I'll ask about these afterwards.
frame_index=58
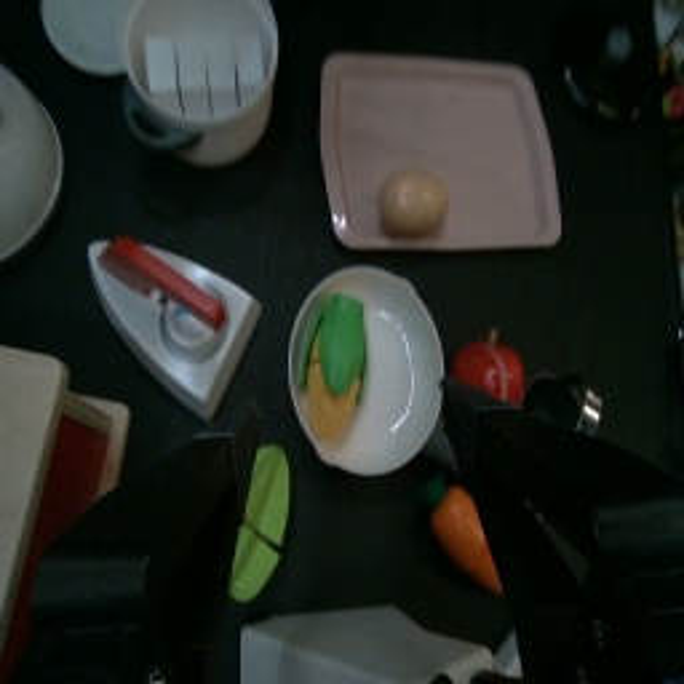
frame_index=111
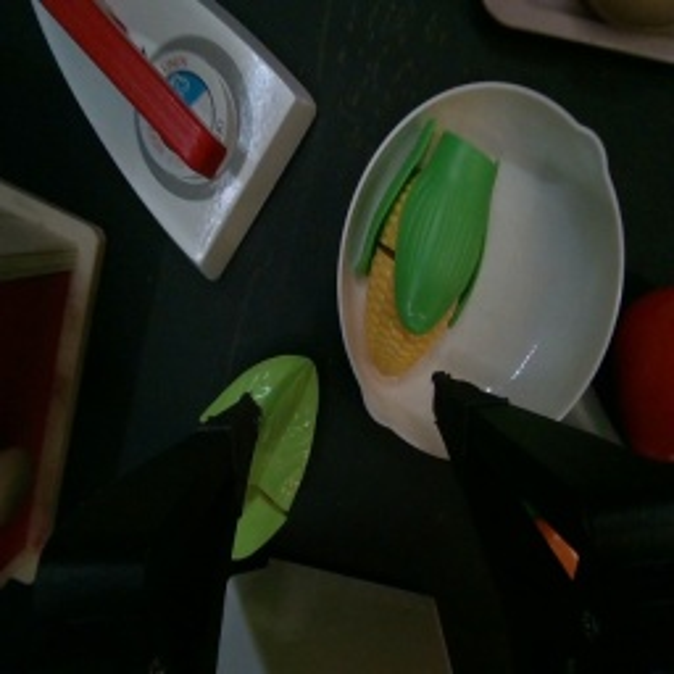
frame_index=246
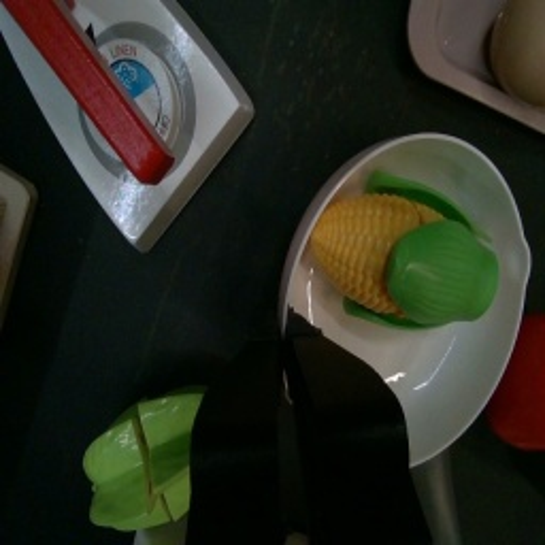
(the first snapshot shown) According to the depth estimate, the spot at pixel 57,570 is 70 mm from the camera.
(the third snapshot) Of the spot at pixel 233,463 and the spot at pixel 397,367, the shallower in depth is the spot at pixel 233,463.
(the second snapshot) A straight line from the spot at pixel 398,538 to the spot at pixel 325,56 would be 180 mm long.
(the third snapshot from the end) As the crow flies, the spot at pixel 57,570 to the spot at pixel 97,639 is 11 mm.
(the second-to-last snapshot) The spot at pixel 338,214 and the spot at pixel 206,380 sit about 90 mm from each other.
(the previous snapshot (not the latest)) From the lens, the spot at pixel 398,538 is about 215 mm away.
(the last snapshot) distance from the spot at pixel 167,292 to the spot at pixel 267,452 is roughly 118 mm
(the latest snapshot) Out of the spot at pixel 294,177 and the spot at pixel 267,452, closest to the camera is the spot at pixel 267,452.
